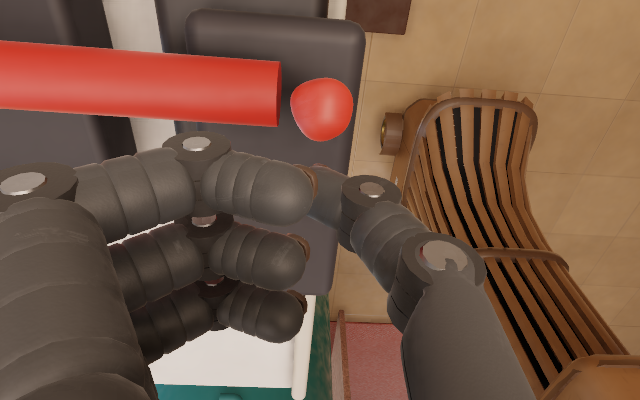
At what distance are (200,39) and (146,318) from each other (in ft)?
0.44

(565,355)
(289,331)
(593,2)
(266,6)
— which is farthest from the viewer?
(593,2)

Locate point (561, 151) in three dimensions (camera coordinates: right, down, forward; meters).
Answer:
(0.902, -0.181, 1.372)

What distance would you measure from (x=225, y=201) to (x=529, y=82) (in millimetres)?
1403

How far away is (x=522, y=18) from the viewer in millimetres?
1112

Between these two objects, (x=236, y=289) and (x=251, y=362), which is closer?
(x=236, y=289)

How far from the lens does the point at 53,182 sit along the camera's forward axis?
0.07 metres

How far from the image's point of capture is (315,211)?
12.3 centimetres

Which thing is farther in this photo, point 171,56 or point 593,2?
point 593,2

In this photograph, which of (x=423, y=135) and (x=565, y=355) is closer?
(x=565, y=355)

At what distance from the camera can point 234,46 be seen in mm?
180

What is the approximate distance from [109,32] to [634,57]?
1.52 m

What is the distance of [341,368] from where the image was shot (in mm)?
1644

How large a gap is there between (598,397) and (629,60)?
124.9cm

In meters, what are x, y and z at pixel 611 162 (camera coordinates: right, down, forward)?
(1.111, -0.143, 1.401)

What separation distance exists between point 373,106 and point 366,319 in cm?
116.2

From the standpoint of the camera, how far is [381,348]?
2.05m

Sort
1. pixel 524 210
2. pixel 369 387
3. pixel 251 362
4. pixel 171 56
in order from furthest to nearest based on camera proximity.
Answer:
pixel 369 387
pixel 524 210
pixel 251 362
pixel 171 56

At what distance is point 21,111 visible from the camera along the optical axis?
0.753 feet

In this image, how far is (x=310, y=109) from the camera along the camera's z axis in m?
0.15

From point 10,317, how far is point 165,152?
0.147ft

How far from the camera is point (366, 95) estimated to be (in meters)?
1.24

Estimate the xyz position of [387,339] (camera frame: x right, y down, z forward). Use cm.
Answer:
(36.8, 76.1, 200.4)
